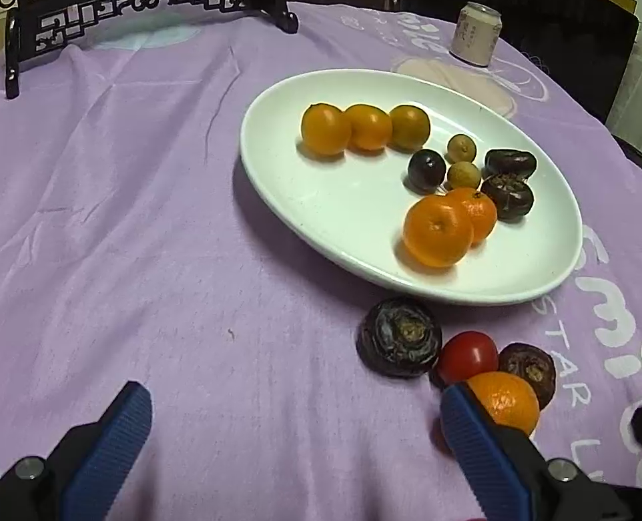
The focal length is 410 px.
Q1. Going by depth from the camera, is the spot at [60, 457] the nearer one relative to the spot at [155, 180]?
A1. yes

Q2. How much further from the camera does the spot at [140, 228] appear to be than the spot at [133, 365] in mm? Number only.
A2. 55

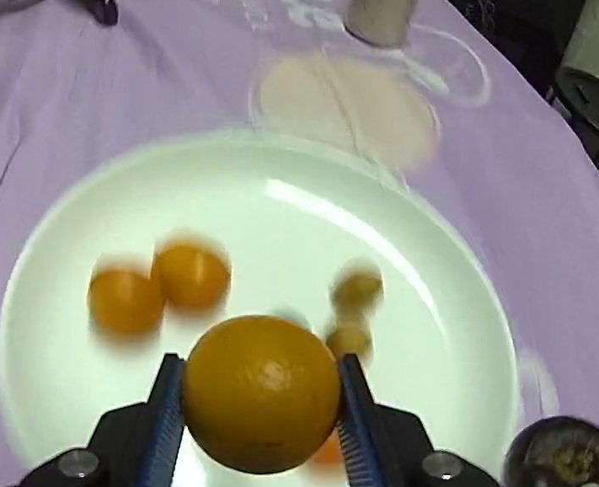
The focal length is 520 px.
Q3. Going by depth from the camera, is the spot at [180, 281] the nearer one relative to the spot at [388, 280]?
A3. yes

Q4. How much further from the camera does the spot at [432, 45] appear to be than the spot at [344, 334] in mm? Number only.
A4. 271

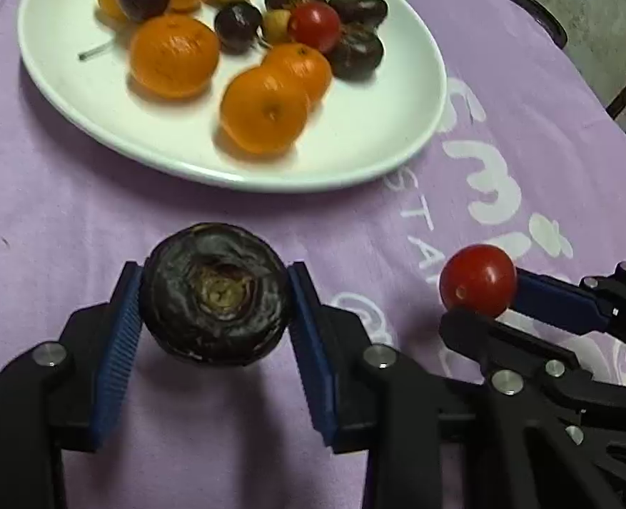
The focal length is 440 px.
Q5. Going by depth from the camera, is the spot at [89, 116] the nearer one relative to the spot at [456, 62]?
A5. yes

